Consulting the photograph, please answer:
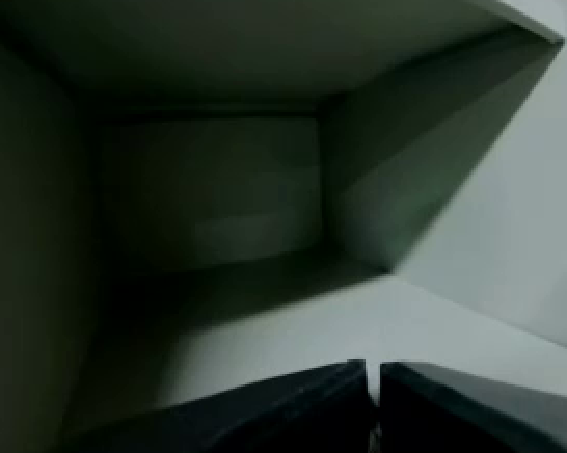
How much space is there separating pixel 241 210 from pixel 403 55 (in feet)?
0.949

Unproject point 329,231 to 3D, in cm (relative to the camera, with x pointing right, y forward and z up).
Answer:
(6.6, 45.9, -0.8)

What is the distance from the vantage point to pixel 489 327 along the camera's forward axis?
0.189m

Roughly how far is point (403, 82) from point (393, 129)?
0.047m

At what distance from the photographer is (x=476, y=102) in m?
0.183

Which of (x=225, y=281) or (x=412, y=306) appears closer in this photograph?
(x=412, y=306)

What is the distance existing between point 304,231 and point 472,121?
30.7 centimetres

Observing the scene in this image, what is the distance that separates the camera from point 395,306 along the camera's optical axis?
254mm

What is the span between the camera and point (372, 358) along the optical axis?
19.3cm

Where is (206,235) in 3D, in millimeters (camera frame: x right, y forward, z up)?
(-102, 428, -12)

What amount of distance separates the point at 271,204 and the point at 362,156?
0.154m

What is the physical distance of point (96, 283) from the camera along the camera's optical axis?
12.78 inches

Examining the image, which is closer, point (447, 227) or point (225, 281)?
point (447, 227)

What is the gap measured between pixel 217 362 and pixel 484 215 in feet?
0.726

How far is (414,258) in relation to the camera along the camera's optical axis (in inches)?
11.02

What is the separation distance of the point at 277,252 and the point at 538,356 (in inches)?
14.09

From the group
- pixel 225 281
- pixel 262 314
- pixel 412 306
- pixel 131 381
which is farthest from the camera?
pixel 225 281

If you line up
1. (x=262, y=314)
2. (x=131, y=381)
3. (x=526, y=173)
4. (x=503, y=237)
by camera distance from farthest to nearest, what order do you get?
(x=262, y=314)
(x=131, y=381)
(x=503, y=237)
(x=526, y=173)

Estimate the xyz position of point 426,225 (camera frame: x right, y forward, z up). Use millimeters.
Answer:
(125, 256, 0)

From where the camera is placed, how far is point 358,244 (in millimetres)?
383

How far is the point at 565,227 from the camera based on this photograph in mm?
134

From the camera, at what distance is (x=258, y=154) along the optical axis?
0.428 meters

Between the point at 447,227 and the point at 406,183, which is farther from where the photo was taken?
the point at 406,183
